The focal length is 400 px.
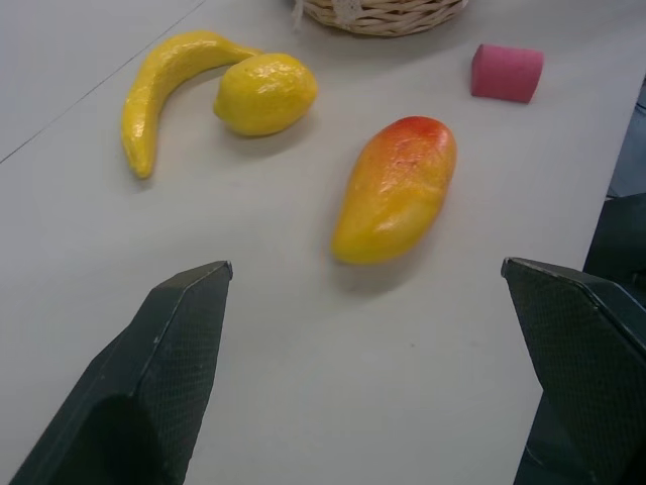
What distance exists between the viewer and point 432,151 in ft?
0.73

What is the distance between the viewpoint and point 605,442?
0.07 metres

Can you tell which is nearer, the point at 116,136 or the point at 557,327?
the point at 557,327

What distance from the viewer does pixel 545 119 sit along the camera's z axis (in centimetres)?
28.8

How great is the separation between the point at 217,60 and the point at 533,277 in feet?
1.02

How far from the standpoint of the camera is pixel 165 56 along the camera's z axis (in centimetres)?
30.4

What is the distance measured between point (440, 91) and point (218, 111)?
0.546 ft

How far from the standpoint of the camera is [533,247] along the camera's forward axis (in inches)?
9.15

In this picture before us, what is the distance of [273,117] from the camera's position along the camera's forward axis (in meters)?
0.27

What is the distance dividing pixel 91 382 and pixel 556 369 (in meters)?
0.08

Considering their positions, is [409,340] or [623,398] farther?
[409,340]

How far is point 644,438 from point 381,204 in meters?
0.16

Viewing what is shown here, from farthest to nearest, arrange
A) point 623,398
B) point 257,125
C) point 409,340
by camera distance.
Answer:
point 257,125 > point 409,340 > point 623,398

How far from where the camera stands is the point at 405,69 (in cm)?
31.5

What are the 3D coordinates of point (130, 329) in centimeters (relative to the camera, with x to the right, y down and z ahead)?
(-3.1, 1.4, 6.5)

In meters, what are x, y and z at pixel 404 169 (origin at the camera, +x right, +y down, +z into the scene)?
(0.044, -0.041, 0.216)

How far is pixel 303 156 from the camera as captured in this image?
0.27 metres

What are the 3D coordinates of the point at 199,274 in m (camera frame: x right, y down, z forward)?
(-0.026, 0.006, 0.085)

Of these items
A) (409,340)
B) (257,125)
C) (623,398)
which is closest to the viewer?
(623,398)

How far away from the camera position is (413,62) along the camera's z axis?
1.052 feet

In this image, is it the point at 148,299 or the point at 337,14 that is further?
the point at 337,14

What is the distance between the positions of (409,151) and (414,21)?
6.66 inches

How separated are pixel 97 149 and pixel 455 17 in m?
0.32
